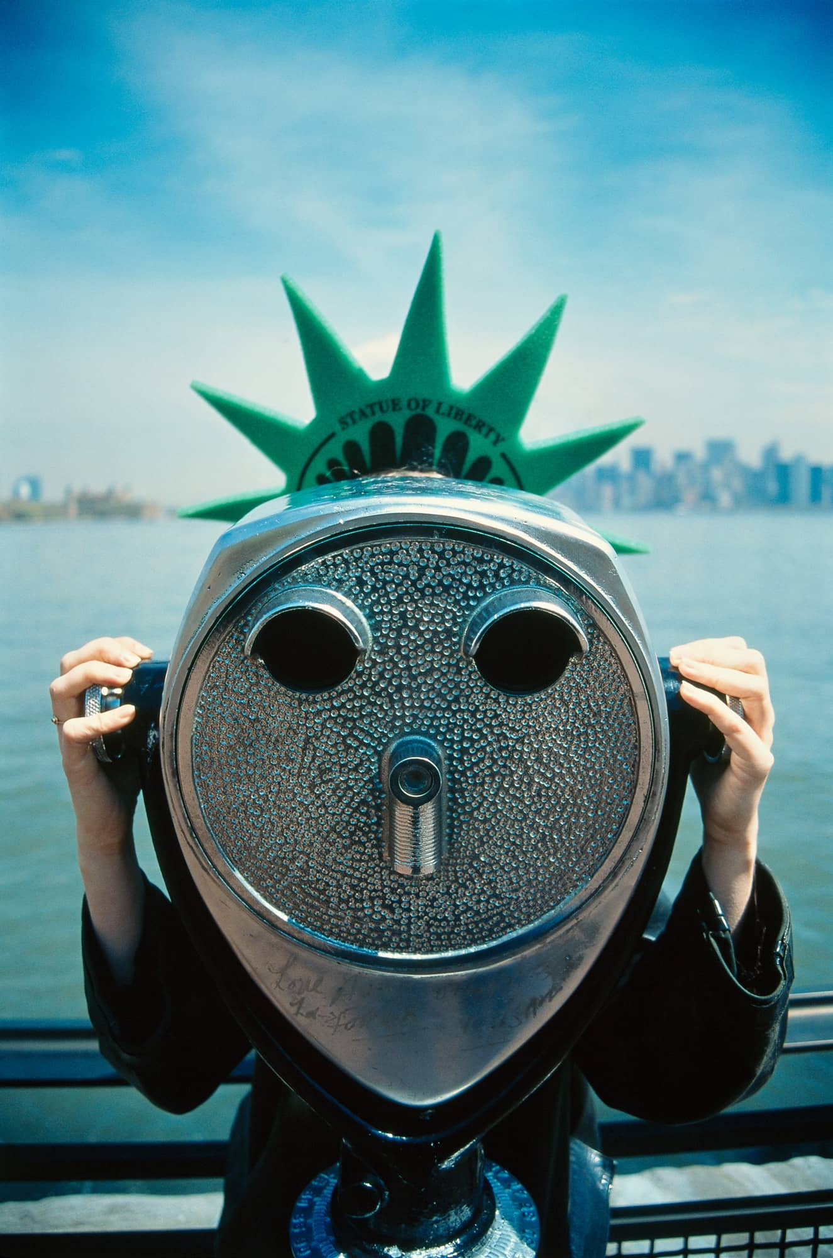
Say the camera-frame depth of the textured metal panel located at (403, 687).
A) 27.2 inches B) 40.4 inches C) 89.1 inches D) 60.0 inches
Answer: B
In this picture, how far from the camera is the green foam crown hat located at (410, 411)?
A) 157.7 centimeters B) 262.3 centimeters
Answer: A
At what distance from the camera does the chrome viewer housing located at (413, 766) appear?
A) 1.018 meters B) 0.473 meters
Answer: A
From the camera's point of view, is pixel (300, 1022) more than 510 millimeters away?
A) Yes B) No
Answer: A
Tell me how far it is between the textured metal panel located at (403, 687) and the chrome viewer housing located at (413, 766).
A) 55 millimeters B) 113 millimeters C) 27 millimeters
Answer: A
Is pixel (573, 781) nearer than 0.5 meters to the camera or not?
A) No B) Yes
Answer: A
